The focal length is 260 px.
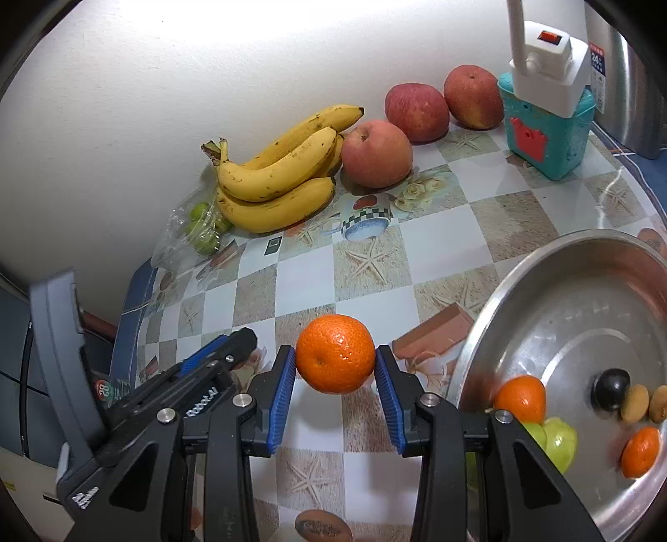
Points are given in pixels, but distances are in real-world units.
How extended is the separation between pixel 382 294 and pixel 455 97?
233 mm

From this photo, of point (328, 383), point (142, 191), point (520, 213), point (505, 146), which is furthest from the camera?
point (142, 191)

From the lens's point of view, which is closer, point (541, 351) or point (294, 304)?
point (541, 351)

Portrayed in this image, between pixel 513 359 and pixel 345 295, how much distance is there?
0.142 m

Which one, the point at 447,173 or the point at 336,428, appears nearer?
the point at 336,428

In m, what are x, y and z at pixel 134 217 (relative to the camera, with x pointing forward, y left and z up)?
(0.450, 0.462, 0.162)

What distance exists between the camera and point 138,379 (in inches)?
14.48

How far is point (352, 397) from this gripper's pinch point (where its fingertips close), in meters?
0.071

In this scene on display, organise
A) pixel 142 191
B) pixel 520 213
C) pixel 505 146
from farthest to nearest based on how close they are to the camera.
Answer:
pixel 142 191 → pixel 505 146 → pixel 520 213

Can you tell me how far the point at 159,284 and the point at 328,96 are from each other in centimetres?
47.4

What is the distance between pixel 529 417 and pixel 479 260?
119mm

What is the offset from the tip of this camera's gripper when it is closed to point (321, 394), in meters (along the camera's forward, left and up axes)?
(0.064, 0.010, -0.050)

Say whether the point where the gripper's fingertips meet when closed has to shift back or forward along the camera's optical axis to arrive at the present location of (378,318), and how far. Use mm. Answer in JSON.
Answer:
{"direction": "forward", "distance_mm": 65}

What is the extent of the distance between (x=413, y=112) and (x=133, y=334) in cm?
66.9

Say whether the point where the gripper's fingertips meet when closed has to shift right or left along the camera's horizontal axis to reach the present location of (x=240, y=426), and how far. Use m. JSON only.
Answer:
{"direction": "left", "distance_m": 0.030}

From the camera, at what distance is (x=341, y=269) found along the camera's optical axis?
9.03 inches

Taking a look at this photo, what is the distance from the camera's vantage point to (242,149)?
344mm

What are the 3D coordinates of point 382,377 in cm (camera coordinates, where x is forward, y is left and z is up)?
(10.2, -2.1, -3.8)

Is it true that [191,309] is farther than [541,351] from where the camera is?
Yes

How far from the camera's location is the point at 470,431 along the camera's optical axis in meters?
0.065

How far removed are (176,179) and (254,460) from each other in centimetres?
46.7

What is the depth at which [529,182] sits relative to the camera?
168 mm

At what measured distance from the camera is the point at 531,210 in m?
0.160

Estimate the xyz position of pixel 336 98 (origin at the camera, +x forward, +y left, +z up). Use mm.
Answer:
(278, -6, 254)

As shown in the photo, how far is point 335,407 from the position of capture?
0.601 feet

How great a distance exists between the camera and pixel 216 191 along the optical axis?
1.027ft

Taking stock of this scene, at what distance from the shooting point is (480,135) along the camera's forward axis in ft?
0.707
